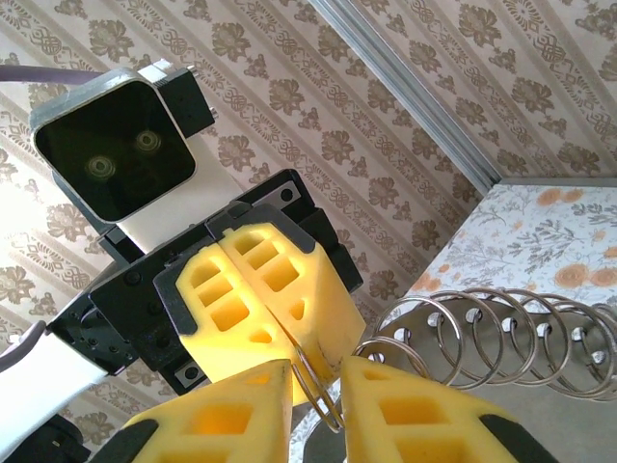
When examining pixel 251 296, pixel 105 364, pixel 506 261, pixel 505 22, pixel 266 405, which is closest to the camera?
pixel 266 405

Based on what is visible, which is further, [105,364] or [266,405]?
[105,364]

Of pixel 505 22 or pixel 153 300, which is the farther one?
pixel 505 22

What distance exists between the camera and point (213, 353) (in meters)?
0.103

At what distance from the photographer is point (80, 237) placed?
65.1cm

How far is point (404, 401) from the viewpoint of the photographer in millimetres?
71

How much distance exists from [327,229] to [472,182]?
0.735 metres

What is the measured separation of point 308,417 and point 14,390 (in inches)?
21.78

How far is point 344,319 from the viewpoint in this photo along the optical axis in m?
0.112

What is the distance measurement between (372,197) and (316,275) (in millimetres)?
682

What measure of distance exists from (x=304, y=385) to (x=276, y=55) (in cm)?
70.2

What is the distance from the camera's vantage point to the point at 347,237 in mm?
776

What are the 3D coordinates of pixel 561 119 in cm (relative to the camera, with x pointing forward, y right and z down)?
(56.0, 37.6, -16.8)

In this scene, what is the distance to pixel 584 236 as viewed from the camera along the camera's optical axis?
52.0 centimetres

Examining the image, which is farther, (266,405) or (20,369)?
(20,369)

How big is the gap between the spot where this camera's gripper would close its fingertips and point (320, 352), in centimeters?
0.5

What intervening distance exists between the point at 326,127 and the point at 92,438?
740 millimetres

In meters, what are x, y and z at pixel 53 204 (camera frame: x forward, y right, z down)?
(0.633, -0.438, -0.045)

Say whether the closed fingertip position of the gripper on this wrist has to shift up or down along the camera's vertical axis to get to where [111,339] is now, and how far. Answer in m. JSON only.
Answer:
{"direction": "down", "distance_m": 0.034}

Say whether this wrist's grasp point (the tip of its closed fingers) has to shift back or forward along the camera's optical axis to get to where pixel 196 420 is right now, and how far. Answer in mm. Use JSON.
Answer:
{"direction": "back", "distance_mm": 27}

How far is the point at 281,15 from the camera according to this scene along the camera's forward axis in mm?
684

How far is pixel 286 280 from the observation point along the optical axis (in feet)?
0.385

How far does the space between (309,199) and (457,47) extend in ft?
1.780

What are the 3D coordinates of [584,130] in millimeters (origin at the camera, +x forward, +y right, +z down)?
(546, 401, -147)

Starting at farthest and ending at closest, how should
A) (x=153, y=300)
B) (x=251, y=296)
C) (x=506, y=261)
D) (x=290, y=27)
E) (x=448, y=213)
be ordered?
(x=448, y=213) → (x=290, y=27) → (x=506, y=261) → (x=153, y=300) → (x=251, y=296)

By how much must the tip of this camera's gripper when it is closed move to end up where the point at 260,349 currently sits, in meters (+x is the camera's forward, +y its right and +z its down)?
(0.004, -0.014, -0.005)

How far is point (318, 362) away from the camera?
94 mm
